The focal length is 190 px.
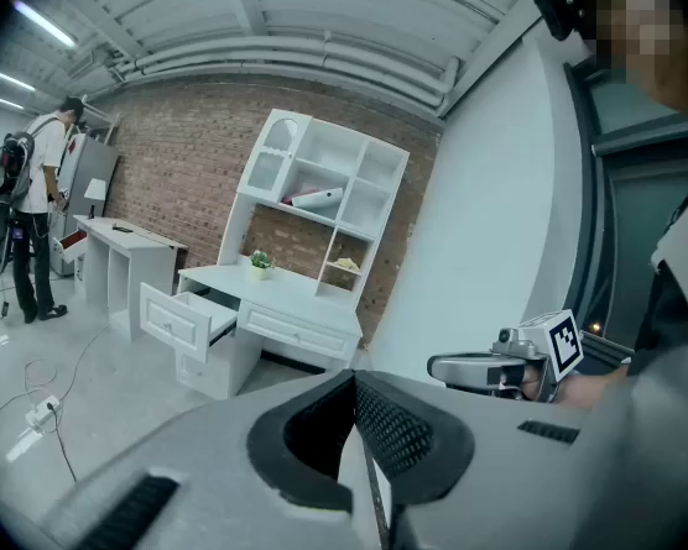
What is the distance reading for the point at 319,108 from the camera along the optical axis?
4.339 ft

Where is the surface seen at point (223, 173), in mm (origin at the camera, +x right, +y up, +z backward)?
(-1040, 875, -1352)

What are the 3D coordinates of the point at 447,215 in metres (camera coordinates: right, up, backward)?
(0.652, 0.381, -1.065)

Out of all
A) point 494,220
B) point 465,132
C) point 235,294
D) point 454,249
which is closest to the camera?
point 494,220

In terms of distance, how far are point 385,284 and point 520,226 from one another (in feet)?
3.596

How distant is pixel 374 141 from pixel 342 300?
44.65 inches

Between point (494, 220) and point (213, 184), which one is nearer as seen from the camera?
point (494, 220)

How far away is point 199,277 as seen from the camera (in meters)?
0.837

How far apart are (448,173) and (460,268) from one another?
0.808 m

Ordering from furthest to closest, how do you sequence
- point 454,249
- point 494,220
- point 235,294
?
point 454,249, point 235,294, point 494,220

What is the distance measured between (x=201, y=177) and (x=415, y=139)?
6.339 feet

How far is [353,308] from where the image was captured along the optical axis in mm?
1239

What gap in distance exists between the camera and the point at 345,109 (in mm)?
1334

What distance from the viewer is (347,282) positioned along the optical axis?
1.520 m

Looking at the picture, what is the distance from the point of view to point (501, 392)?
5.67 inches

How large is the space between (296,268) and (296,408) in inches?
58.32

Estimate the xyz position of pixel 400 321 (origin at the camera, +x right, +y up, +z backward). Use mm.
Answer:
(395, -331, -1257)

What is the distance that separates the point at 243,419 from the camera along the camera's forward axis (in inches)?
1.93

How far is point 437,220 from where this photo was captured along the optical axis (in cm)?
117.1

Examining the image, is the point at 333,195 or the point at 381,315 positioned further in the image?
the point at 381,315

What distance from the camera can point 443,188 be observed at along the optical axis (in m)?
1.190

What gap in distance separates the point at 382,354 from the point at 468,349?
797 millimetres
